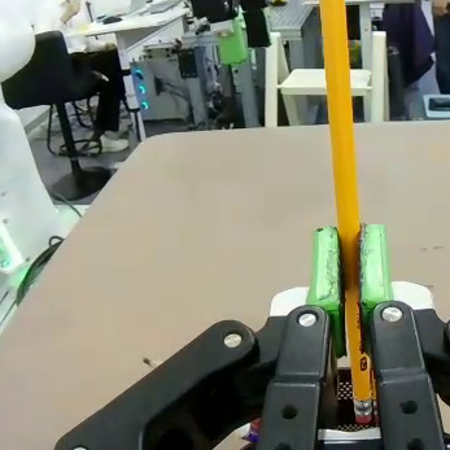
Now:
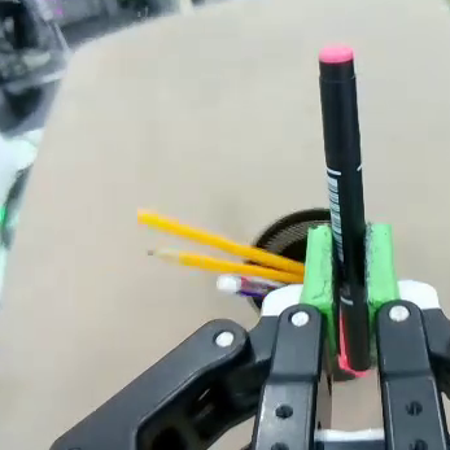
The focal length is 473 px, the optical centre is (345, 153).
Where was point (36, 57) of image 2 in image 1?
[113, 141]
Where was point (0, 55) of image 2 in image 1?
[79, 127]
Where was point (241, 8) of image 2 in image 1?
[325, 135]
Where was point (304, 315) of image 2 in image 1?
on the gripper
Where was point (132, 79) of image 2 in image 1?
[196, 179]
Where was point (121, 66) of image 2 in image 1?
[187, 163]
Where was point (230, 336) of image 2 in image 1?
on the gripper
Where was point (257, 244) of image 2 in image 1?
hidden
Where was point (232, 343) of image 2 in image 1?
on the gripper
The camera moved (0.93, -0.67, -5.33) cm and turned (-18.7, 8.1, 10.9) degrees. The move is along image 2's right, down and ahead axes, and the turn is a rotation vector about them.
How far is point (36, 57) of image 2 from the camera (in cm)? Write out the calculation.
Same point in image 1: (113, 141)
Lens distortion: too large to triangulate
Estimated depth ≈ 240.1 cm
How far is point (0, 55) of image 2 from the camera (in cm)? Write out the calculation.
Same point in image 1: (79, 127)
Lens distortion: too large to triangulate
Estimated depth ≈ 221.7 cm
